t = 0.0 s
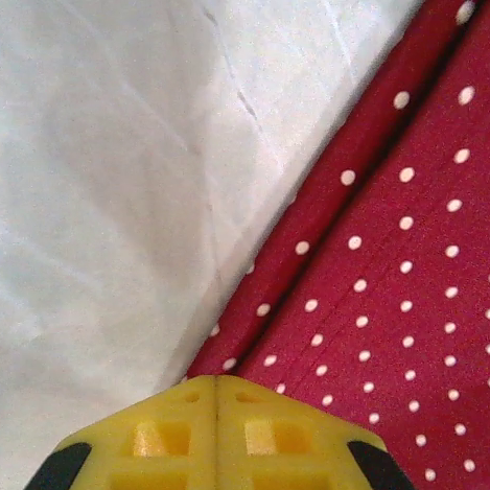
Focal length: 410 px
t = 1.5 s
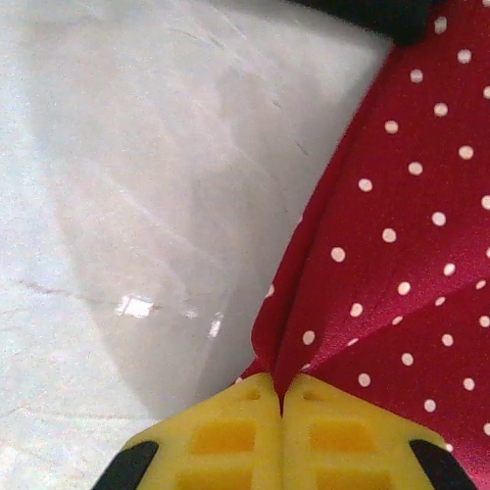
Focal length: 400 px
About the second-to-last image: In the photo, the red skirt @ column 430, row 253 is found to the right of the gripper.
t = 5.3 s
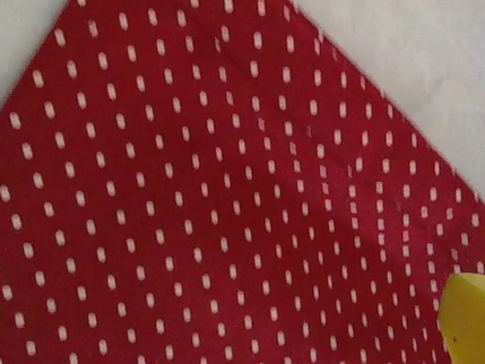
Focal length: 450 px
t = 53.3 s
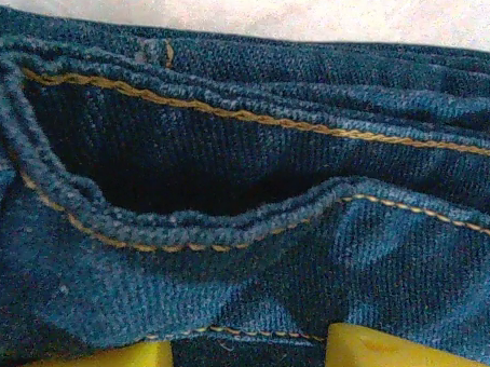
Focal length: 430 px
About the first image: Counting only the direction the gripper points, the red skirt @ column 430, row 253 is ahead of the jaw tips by 0.6 inches.
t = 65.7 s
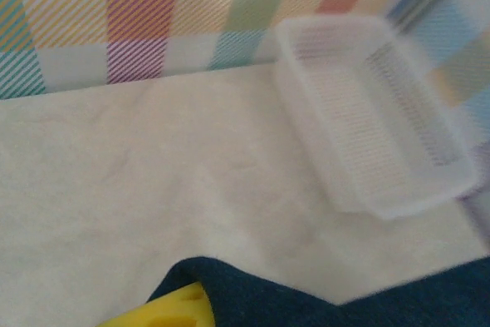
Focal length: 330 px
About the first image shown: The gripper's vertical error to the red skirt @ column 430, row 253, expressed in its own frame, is 1.1 inches up.
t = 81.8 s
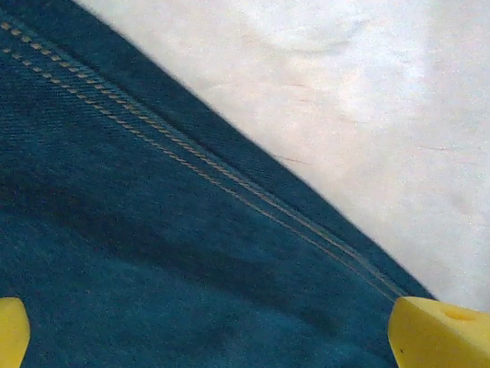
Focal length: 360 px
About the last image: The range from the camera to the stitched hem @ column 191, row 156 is 6.0 inches.
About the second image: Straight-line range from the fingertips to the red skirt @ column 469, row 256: 2.9 inches.
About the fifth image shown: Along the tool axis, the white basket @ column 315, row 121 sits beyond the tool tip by 15.5 inches.
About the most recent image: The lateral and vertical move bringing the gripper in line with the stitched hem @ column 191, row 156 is 0.2 inches to the left and 0.6 inches up.
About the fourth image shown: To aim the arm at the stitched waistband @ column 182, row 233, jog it 0.3 inches to the left and 1.6 inches up.
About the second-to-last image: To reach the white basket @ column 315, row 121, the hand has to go right.
